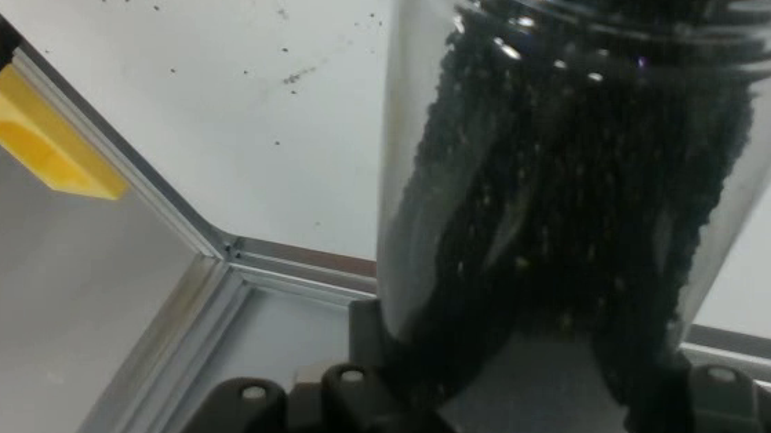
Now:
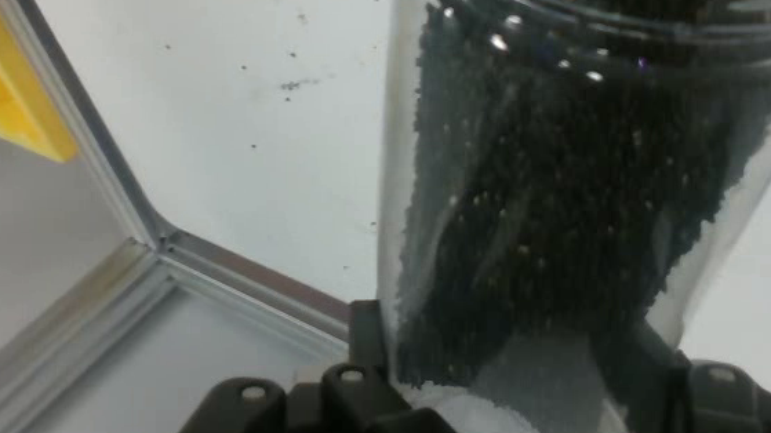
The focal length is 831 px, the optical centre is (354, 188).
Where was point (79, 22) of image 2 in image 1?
[88, 68]
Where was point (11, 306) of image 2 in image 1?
[107, 344]
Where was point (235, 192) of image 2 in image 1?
[274, 190]
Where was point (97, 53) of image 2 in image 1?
[113, 92]
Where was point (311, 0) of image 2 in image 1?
out of view
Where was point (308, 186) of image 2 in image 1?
[337, 169]
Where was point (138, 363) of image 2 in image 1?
[235, 369]
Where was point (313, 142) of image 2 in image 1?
[329, 127]
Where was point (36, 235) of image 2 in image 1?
[113, 272]
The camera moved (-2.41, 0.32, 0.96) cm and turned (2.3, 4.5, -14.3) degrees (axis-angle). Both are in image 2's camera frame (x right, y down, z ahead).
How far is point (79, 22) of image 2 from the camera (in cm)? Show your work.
Same point in image 1: (88, 68)
Lens distortion: small
With the camera's turn undone = (88, 68) rotated by (-2.3, -4.5, 14.3) degrees = (52, 27)
Disparity in x = 52 - 79 = -27 px
Pixels from centre = 52 - 354 = -302 px
Depth = (focal length * move right - pixels from centre * move ahead) / disparity = (831 * (-2.41) - (-302) * 0.96) / (-27) = (-2002.71 - (-289.92)) / (-27) = -1712.79 / (-27) = 63.4 cm
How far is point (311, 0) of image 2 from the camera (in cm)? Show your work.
Same point in image 1: out of view, so can't triangulate
Depth: about 43.9 cm
